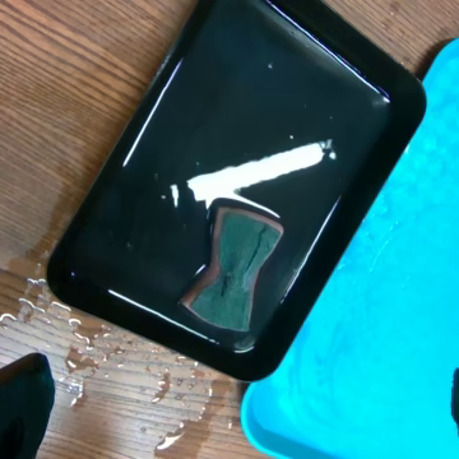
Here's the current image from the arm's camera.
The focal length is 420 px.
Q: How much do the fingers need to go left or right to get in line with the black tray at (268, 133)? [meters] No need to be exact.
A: 0.01 right
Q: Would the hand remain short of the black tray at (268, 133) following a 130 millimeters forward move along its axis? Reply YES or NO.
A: YES.
